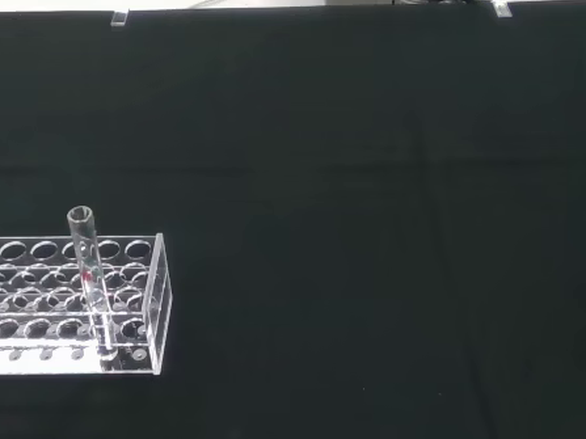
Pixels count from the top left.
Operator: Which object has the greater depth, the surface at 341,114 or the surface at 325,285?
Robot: the surface at 341,114
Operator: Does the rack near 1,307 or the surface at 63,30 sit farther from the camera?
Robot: the surface at 63,30
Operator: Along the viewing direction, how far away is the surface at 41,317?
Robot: 25.6 inches
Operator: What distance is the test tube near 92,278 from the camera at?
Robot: 22.6 inches
